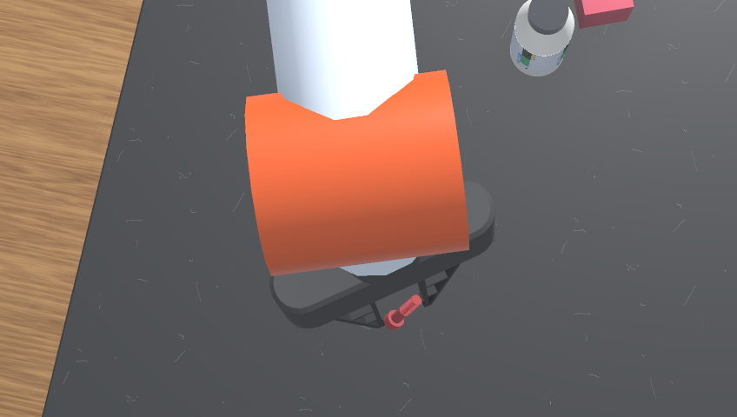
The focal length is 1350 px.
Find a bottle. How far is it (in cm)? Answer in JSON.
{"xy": [541, 36], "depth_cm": 102.8}
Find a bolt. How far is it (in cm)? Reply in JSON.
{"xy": [399, 314], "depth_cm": 91.2}
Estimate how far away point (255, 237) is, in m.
1.114
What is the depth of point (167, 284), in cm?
111.2
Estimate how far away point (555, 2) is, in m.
1.014
